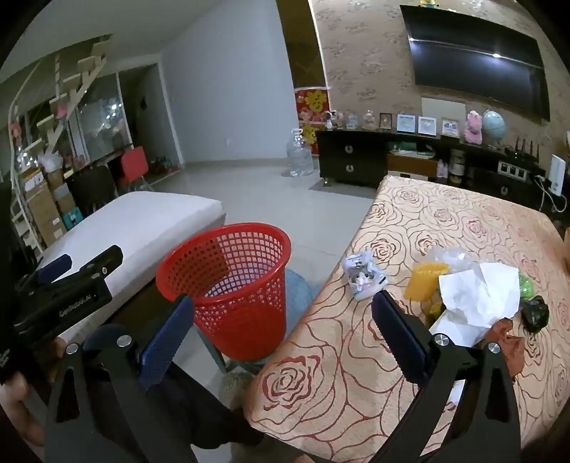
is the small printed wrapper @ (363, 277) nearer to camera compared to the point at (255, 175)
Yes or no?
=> Yes.
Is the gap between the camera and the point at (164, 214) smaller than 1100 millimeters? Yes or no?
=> Yes.
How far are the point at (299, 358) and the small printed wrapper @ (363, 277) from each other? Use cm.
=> 13.8 centimeters.
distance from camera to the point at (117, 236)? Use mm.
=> 508 millimeters.
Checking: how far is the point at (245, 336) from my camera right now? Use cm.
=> 28.7 centimeters.
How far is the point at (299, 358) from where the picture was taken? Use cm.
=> 22.5 centimeters.
